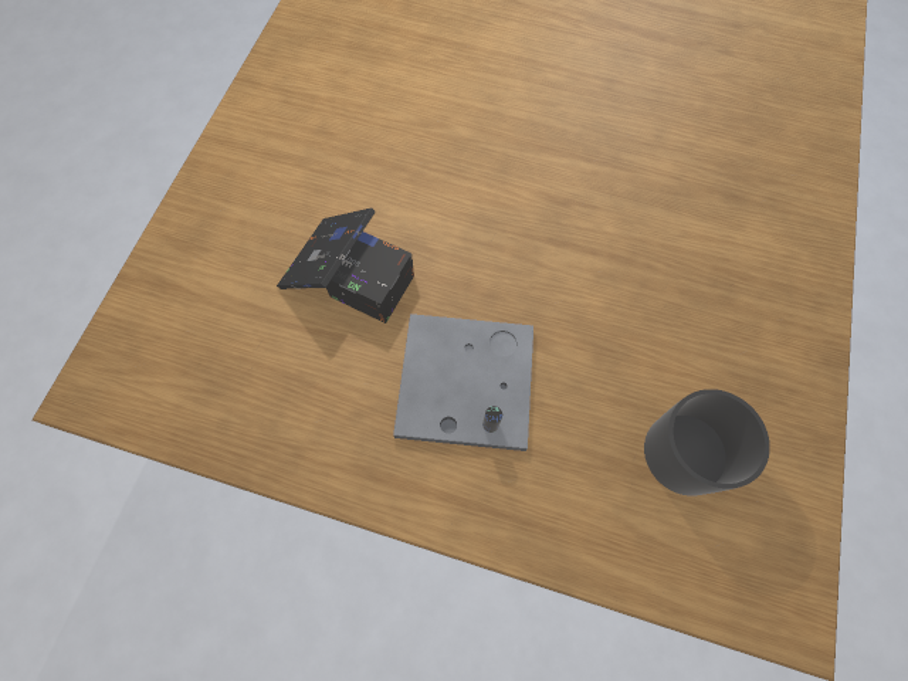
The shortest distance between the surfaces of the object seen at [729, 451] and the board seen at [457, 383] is 4 inches.
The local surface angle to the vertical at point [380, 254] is 90°.
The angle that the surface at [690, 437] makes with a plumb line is 90°.
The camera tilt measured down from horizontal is 68°.
